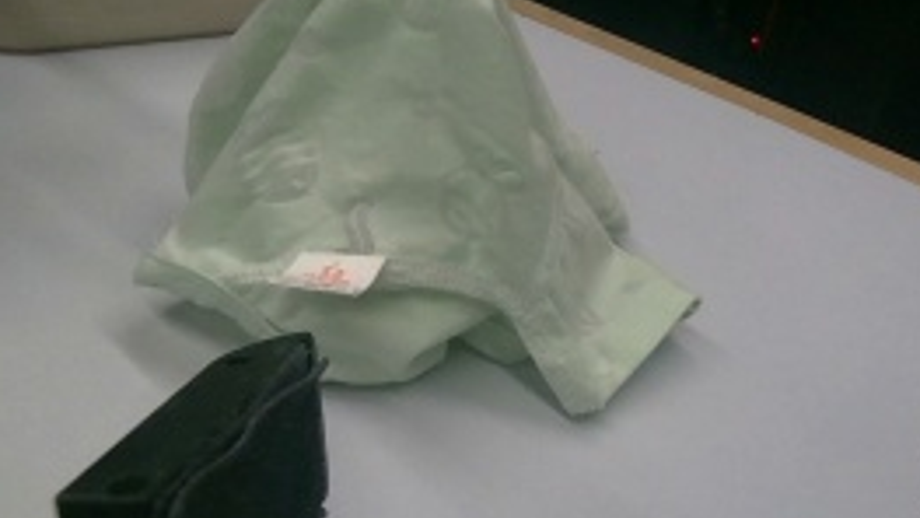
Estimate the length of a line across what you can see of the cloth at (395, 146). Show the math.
Actual size ~ 16.7 cm
Edge pixels: (220, 55), (695, 302)
Apparent size = sqrt((695 - 220)**2 + (302 - 55)**2) = 535 px
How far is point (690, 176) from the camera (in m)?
0.379
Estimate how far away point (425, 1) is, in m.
0.197
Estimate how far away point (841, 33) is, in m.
1.763
